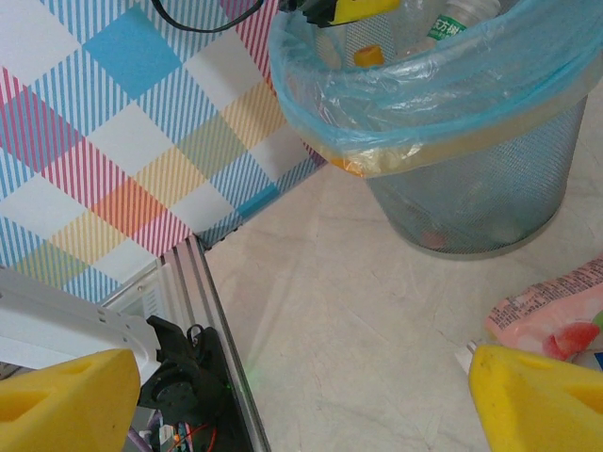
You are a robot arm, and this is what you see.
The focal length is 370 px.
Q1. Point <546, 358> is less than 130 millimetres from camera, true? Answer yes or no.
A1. yes

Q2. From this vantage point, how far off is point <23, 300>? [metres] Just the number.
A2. 0.275

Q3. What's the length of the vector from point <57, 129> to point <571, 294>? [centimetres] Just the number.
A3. 62.2

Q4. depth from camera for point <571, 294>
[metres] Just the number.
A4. 0.308

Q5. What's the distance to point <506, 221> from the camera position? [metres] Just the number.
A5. 0.363

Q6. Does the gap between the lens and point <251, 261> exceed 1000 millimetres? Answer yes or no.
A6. no

